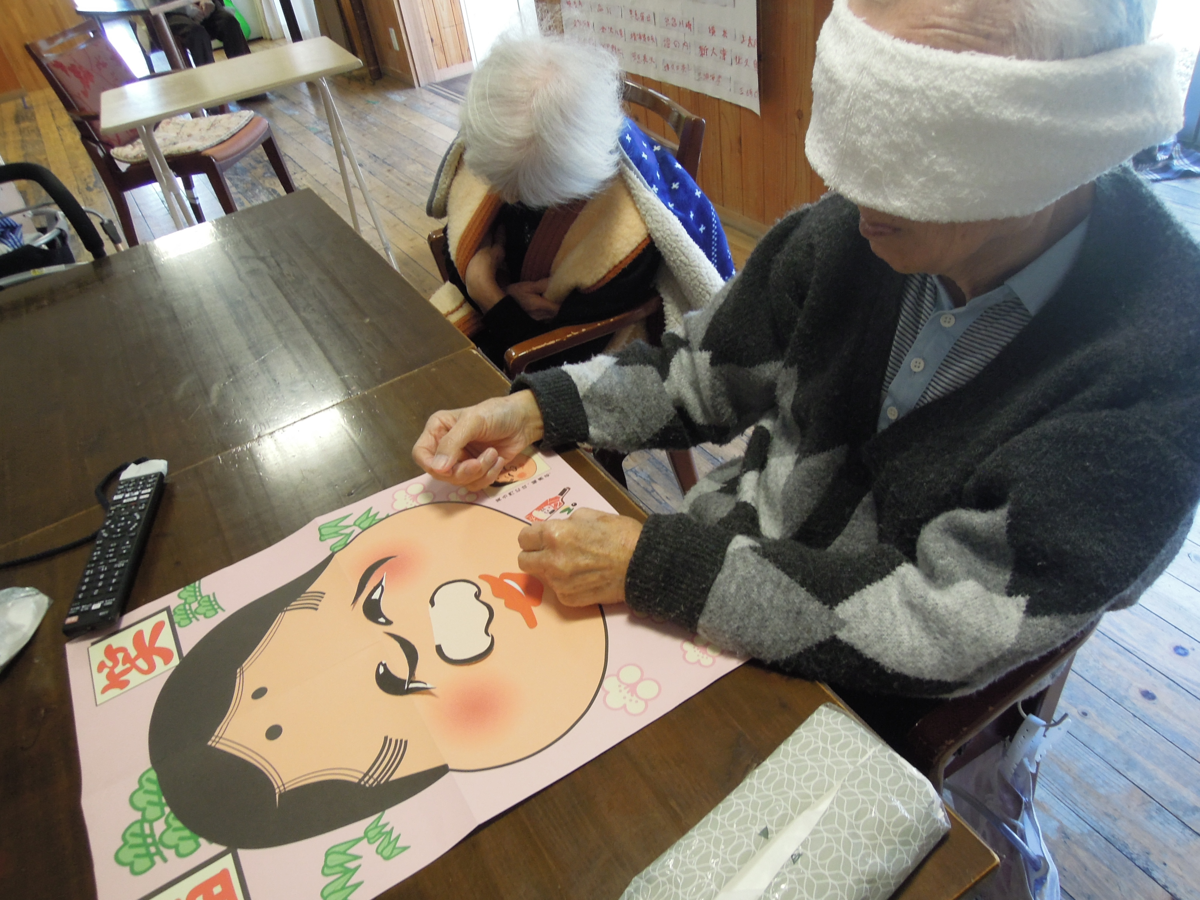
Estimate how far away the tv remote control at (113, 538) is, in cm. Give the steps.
Edge pixels: (153, 460), (87, 631)
Physical span across the view ≈ 19.4 cm
Span in pixels = √((153 - 87)² + (631 - 460)²) = 183 px
Focal length ≈ 830 px
Depth = focal length · physical span / span in pixels = 830 · 19.4 / 183 = 88.0 cm
